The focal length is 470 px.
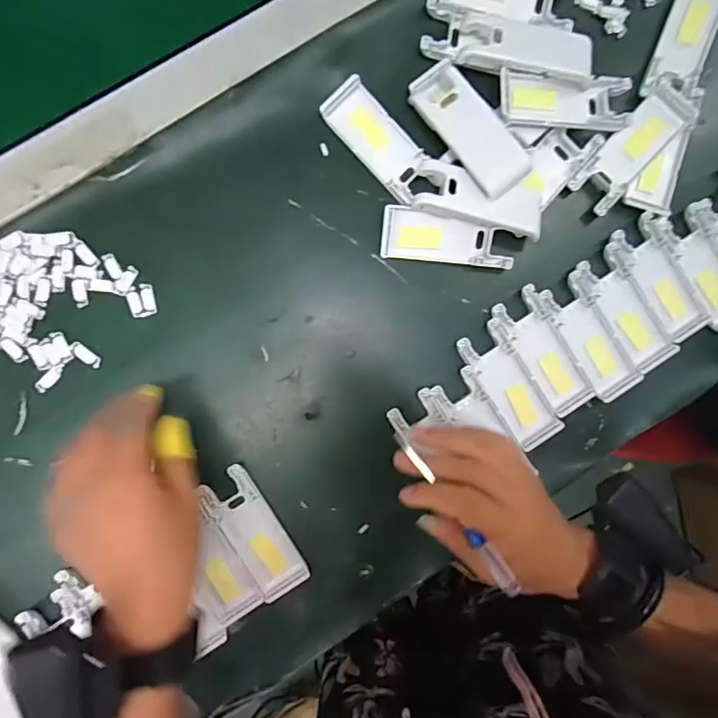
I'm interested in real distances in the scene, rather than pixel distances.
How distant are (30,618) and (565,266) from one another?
49.5 centimetres

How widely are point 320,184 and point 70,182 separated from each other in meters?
0.183

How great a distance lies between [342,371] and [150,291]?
0.520 feet

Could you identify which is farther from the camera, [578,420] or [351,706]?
[351,706]

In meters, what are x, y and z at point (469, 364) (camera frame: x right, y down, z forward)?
(0.089, 0.005, 0.379)

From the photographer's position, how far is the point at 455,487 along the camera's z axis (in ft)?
0.973

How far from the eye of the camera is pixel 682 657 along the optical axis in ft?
1.269

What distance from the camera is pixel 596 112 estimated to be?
1.236 ft

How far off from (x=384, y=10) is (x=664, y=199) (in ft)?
0.883

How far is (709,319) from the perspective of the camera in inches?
15.22

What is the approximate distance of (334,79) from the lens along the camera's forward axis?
0.373 meters

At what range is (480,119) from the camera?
0.359m

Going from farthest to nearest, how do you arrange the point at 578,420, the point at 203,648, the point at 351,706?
the point at 351,706 → the point at 578,420 → the point at 203,648

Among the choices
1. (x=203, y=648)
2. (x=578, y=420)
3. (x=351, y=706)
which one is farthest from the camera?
(x=351, y=706)

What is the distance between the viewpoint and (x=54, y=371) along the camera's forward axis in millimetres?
363

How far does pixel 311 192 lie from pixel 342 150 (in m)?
0.040

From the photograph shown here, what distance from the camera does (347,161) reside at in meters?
0.380

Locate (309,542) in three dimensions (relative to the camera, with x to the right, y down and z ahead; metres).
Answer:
(-0.039, 0.148, 0.373)

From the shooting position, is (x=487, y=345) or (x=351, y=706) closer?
(x=487, y=345)

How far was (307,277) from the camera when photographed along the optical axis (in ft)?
1.246

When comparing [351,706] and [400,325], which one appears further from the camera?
[351,706]

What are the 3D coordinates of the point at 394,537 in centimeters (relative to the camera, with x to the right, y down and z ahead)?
(2.9, 14.5, 37.5)

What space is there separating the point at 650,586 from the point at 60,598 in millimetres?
423
